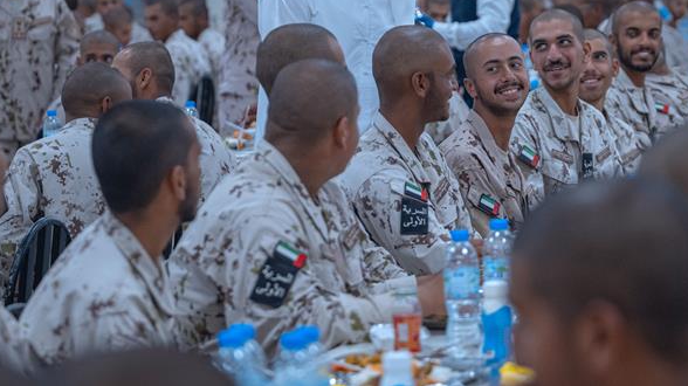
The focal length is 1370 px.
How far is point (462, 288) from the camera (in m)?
3.449
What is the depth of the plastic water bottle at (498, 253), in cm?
394.5
